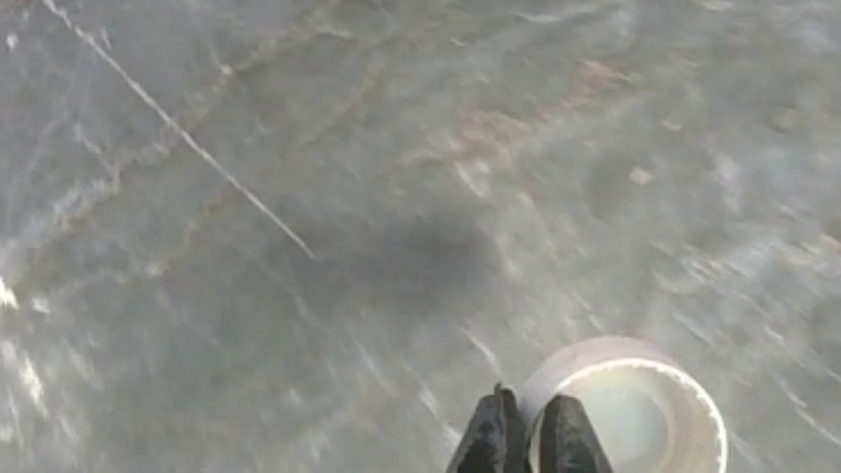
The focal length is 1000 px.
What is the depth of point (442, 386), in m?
0.20
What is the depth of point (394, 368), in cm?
19.7
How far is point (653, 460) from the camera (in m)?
0.15
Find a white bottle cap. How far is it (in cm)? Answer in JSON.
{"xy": [637, 432], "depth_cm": 14.9}
